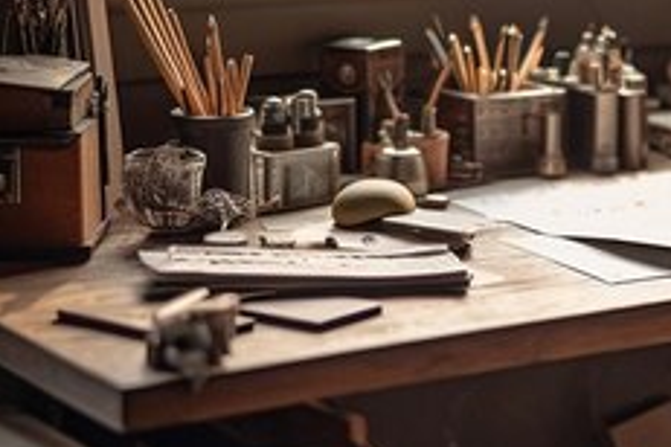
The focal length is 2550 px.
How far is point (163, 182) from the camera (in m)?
3.230
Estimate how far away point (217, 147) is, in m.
3.352
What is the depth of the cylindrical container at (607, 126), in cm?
370.5
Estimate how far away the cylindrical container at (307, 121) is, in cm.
345.9
